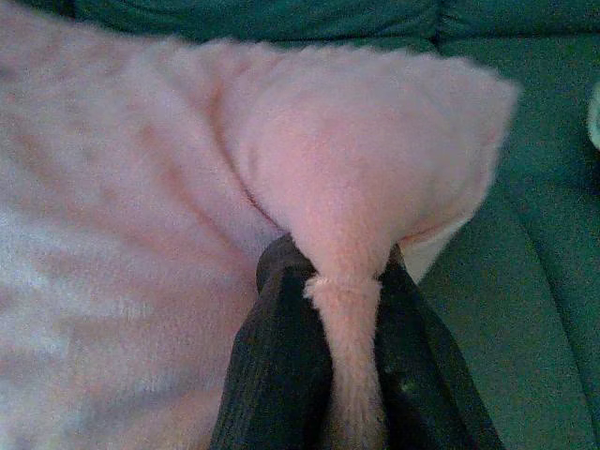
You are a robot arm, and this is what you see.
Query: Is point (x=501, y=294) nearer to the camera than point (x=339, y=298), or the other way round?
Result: point (x=339, y=298)
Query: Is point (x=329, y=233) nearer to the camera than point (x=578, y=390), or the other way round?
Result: point (x=329, y=233)
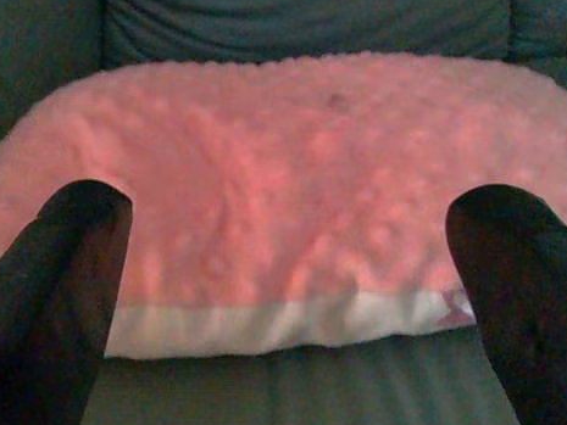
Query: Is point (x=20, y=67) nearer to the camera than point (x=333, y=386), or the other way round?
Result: point (x=333, y=386)
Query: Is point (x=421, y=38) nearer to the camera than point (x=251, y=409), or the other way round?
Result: point (x=251, y=409)
